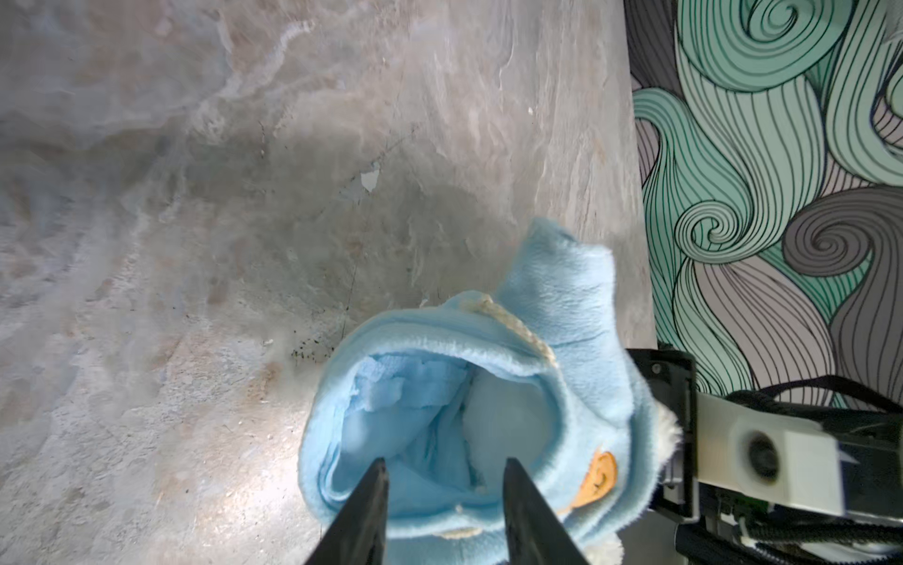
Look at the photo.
1. Is the light blue fleece garment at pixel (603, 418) to your left, gripper-wise? (yes/no)
no
2. How much farther forward along the tool axis is the light blue fleece garment than the fingertips in centimetres?
4.1 centimeters
